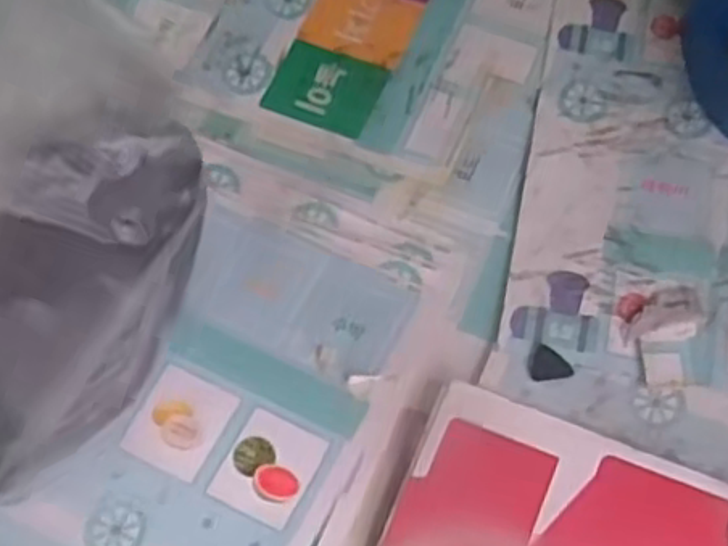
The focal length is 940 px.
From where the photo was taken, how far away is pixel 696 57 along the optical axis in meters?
0.755

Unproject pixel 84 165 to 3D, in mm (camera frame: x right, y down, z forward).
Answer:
(-172, -66, 622)

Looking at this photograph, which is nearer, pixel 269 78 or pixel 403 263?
pixel 403 263

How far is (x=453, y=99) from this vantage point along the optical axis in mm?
768

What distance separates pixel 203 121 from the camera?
2.550 ft

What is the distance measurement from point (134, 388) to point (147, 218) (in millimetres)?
118

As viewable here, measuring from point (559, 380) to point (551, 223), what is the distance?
130 millimetres

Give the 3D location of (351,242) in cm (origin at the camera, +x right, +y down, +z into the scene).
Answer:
(-0.7, -2.2, 71.2)

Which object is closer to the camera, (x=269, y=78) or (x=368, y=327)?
(x=368, y=327)

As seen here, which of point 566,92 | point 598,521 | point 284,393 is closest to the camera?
point 598,521

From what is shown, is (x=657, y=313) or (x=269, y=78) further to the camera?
(x=269, y=78)

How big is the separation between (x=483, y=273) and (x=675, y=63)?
0.851 ft

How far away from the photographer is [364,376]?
660 mm

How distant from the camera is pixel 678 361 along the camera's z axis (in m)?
0.654

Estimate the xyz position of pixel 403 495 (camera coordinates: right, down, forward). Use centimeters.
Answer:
(2.7, 14.9, 62.5)

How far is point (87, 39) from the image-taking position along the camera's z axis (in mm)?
650

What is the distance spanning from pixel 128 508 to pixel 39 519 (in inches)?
2.28

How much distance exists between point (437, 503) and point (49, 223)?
0.992ft

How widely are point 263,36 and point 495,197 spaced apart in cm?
24.5

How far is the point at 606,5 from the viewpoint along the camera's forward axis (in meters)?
0.806

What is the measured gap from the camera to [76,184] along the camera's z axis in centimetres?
62.1

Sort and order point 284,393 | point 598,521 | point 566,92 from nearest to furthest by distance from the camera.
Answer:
point 598,521 → point 284,393 → point 566,92

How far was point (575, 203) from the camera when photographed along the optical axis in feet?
2.375
